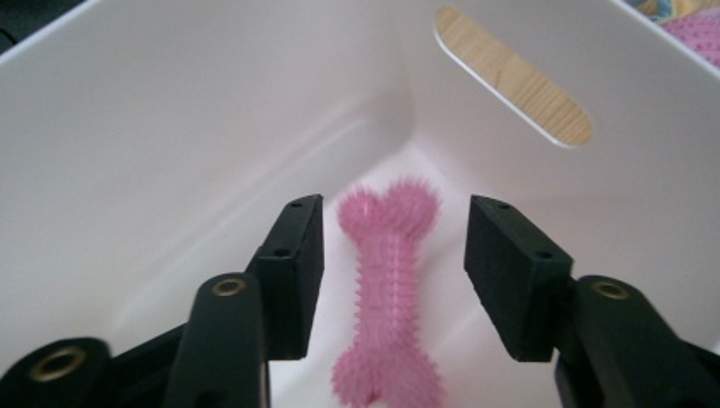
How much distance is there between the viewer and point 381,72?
21.7cm

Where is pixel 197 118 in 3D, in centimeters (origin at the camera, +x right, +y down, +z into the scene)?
(-7.6, -4.0, 17.1)

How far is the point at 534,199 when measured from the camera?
19.4cm

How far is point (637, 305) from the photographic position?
64mm

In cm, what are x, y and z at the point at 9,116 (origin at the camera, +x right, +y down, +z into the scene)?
(-11.2, -2.8, 11.7)

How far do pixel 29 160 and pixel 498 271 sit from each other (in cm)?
16.0

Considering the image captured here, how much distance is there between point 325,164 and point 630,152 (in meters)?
0.167

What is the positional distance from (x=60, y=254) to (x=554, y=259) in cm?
20.2

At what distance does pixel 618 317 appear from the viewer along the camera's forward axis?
0.061m

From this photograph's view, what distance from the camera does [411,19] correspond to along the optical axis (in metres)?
0.175

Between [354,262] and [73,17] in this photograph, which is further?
[354,262]

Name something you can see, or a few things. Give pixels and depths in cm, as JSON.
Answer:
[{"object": "bin", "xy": [170, 128], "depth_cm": 16.5}]

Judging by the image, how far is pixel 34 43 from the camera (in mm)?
108

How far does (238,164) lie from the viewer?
21.7 centimetres

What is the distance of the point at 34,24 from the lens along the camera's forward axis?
1148 millimetres

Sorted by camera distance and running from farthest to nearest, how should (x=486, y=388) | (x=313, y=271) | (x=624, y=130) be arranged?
(x=486, y=388) > (x=624, y=130) > (x=313, y=271)

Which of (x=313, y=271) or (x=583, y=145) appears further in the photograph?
(x=583, y=145)

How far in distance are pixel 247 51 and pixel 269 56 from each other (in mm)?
13
